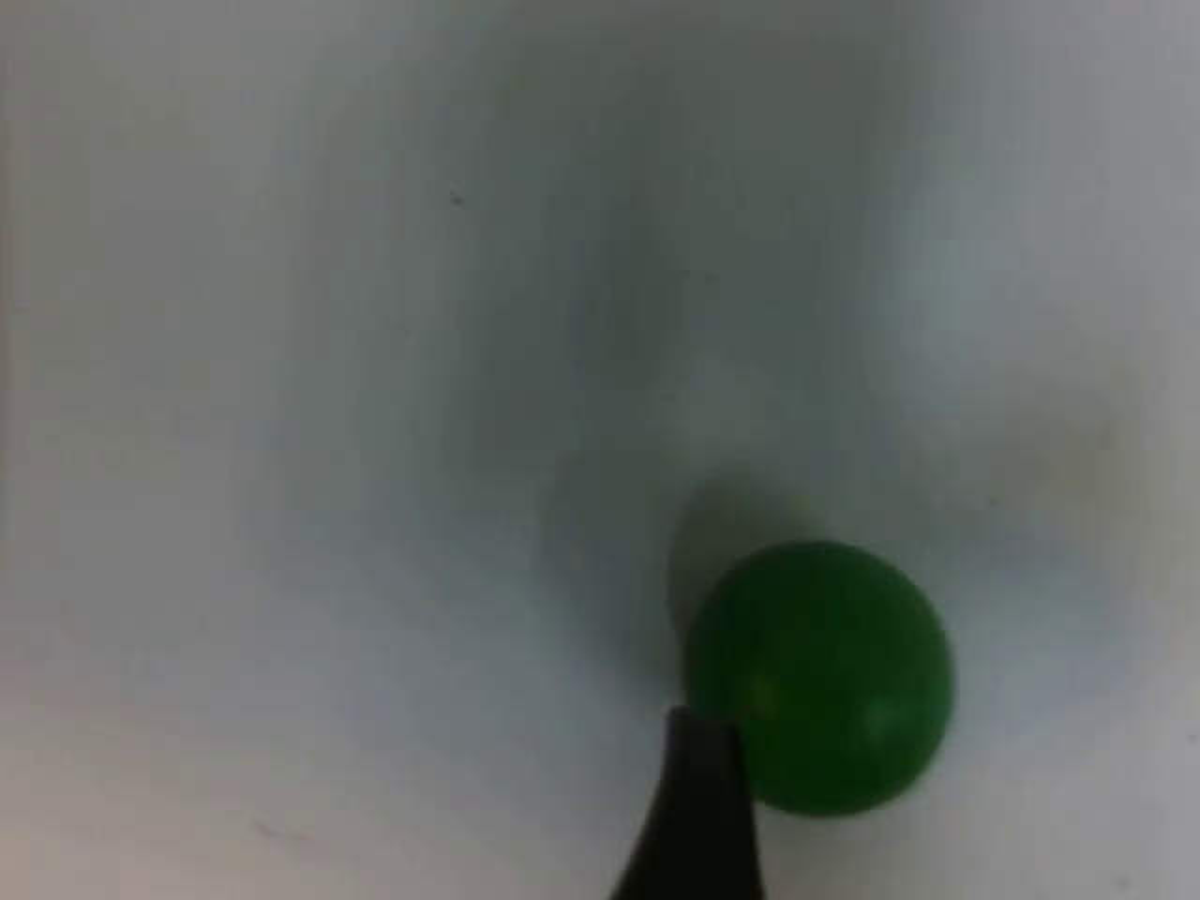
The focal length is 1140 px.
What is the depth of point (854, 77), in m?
0.19
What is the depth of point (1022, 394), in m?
0.20
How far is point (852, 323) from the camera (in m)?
0.20
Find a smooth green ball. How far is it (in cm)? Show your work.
Location: (818, 647)
Endpoints: (743, 561), (906, 788)
Size in pixels = √((906 - 743)² + (788 - 561)²) = 279 px
True size ≈ 4.2 cm
Distance from the camera = focal length × true size / size in pixels = 1140 × 4.2 / 279 = 17.2 cm
